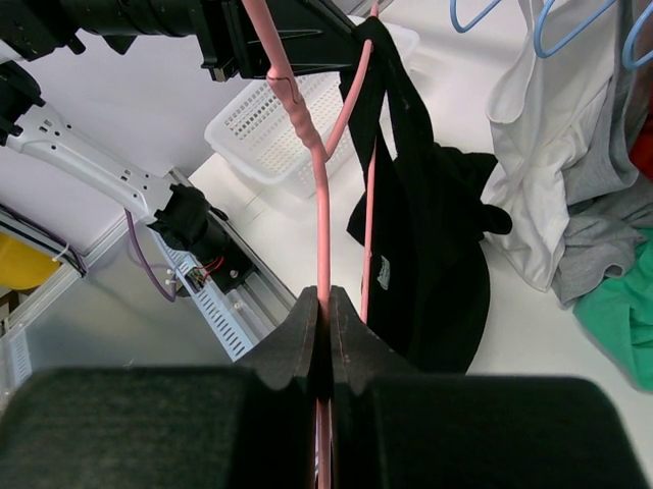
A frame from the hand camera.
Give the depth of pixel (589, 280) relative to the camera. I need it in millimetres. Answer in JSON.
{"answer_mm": 413}
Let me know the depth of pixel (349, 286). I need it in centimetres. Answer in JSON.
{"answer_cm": 56.8}
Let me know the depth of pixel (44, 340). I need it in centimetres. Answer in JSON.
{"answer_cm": 79.3}
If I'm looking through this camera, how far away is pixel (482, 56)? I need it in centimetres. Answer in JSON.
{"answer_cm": 69.4}
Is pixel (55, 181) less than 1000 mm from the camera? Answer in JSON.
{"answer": true}
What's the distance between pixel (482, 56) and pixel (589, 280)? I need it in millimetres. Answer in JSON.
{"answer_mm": 466}
